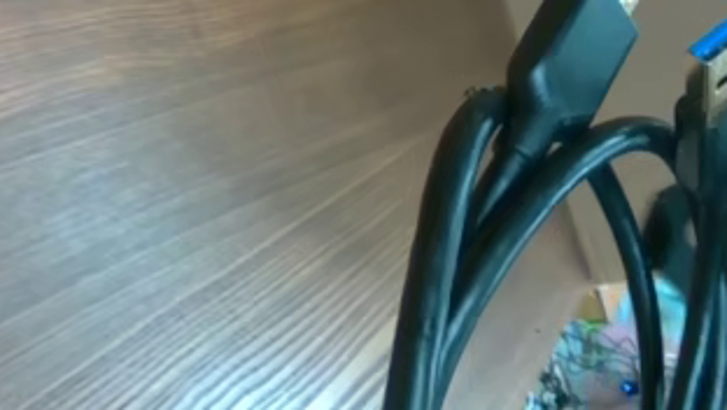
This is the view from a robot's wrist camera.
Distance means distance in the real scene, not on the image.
As the crow flies, the spot at pixel x=590, y=299 to the spot at pixel x=387, y=71 is 439 mm.
As the crow flies, the spot at pixel x=147, y=143 to the spot at pixel x=632, y=61 is 571 mm.
As the crow flies, the spot at pixel x=208, y=138 to the spot at pixel x=173, y=355 is 128 mm.
The depth of the spot at pixel x=208, y=138 is 452 mm.
The depth of the spot at pixel x=173, y=355 is 405 mm.
Of the spot at pixel x=147, y=143 and the spot at pixel x=632, y=61, the one in front from the camera's view is the spot at pixel x=147, y=143.
From the camera's viewpoint, the farther of the spot at pixel x=387, y=71 and the spot at pixel x=143, y=82 is the spot at pixel x=387, y=71.
The distance between the lens and the spot at pixel x=590, y=299 is 899 mm.
